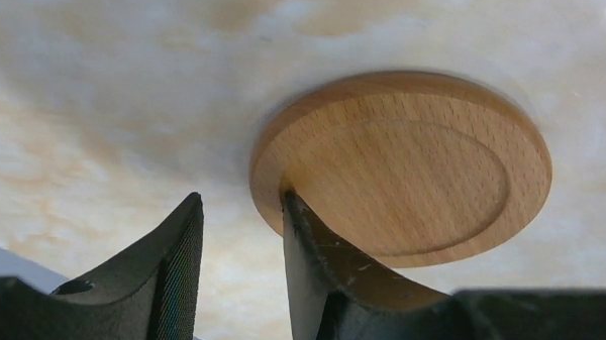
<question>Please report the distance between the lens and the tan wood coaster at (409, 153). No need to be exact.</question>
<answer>About 0.12 m.</answer>
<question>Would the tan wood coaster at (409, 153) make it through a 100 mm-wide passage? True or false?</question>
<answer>True.</answer>
